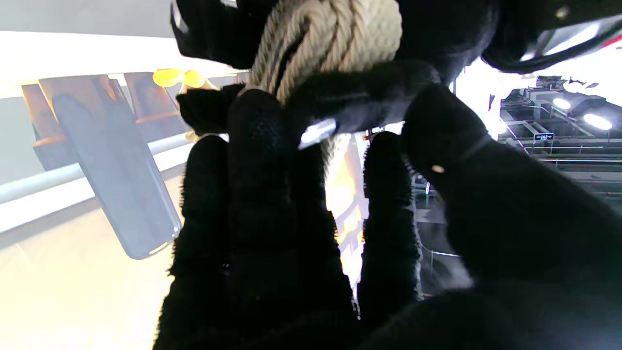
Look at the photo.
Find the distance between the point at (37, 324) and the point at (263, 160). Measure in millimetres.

391mm or so.

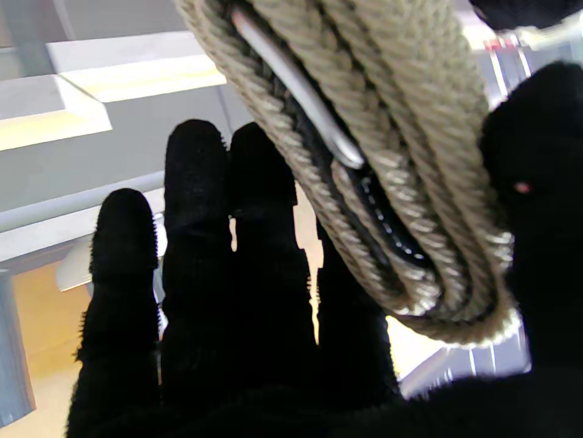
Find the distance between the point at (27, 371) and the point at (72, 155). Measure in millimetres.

217mm or so.

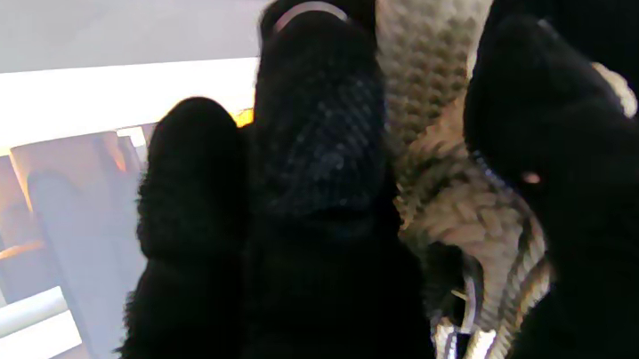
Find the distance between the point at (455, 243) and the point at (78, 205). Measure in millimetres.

356mm or so.

